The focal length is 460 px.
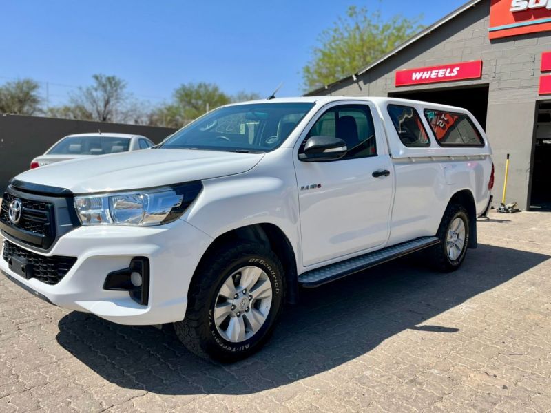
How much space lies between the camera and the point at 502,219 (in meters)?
10.5

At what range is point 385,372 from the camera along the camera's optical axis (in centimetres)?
326

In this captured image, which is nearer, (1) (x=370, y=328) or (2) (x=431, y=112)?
(1) (x=370, y=328)

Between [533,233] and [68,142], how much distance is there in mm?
9237

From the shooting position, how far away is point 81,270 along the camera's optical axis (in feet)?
9.29

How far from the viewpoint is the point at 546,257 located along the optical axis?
6.77m

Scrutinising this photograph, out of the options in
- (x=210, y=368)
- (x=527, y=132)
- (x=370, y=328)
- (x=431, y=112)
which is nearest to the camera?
(x=210, y=368)

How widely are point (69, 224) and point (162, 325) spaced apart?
926 millimetres

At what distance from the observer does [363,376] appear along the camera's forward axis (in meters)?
3.19

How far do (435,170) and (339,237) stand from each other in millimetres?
1851

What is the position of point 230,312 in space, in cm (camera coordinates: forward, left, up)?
(325, 32, -75)

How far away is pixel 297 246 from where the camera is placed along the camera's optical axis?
3627mm

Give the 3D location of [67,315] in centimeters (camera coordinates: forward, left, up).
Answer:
(412, 187, -98)

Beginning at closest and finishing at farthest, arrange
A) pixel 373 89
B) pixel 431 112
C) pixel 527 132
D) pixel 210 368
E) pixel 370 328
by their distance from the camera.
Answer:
pixel 210 368 → pixel 370 328 → pixel 431 112 → pixel 527 132 → pixel 373 89

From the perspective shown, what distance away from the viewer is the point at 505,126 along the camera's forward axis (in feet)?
38.4

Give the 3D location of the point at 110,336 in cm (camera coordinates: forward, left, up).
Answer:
(374, 134, -106)

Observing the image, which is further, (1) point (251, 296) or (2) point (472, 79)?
(2) point (472, 79)

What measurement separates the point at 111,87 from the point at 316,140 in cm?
4268

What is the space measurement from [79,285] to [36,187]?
0.79 m

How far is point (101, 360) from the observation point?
3.34 meters

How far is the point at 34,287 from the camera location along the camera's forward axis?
305 cm

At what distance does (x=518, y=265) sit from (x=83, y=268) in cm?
576

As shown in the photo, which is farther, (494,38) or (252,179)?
(494,38)
